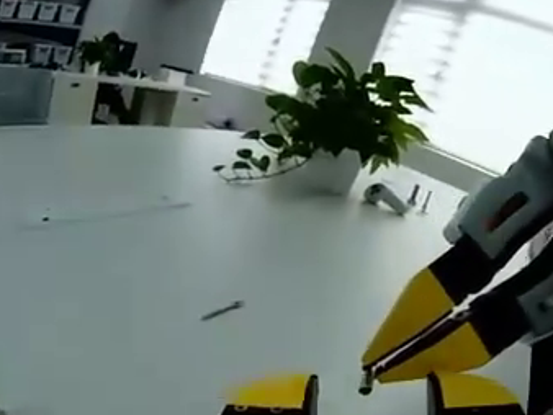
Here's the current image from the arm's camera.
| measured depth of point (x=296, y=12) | 3.19 m. |
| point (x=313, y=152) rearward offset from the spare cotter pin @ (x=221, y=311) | 0.48 m. |
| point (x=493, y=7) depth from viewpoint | 1.91 m. |
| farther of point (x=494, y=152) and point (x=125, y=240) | Point (x=494, y=152). |
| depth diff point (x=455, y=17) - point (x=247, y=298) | 1.74 m. |
